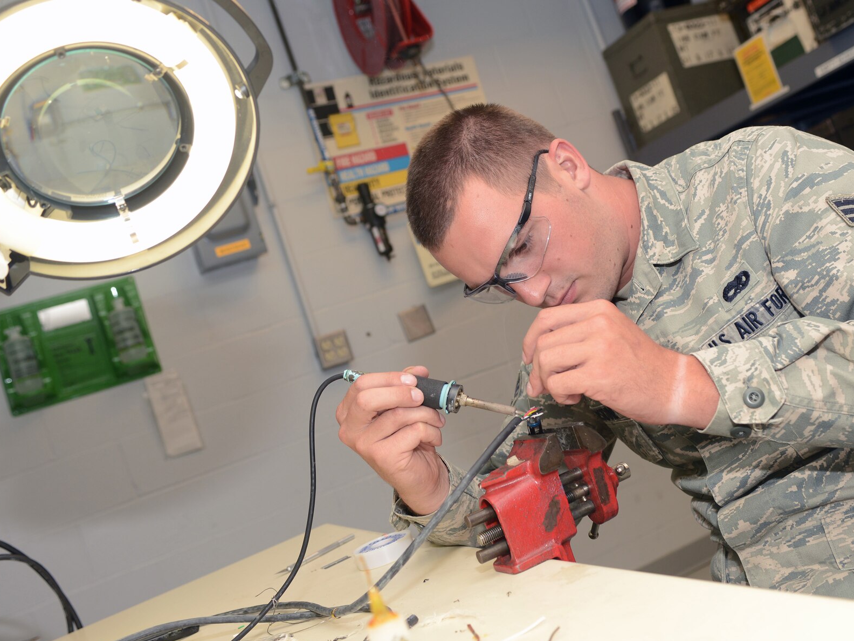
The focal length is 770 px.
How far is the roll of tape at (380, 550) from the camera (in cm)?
124.6
